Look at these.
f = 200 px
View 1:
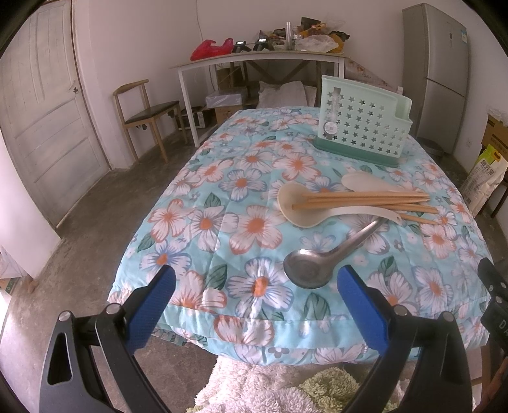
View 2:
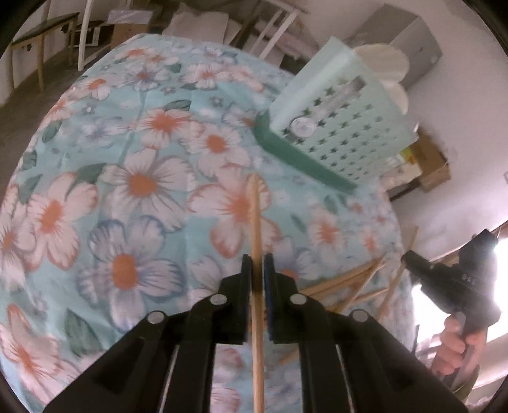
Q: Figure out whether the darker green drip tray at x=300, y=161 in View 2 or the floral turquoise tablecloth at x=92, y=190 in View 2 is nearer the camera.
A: The floral turquoise tablecloth.
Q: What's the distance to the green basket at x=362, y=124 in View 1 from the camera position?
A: About 0.285 metres.
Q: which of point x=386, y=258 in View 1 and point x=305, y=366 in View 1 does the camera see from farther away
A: Point x=386, y=258 in View 1.
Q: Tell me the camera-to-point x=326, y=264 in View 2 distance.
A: About 0.175 metres.
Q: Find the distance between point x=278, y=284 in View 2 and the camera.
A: About 0.083 metres.
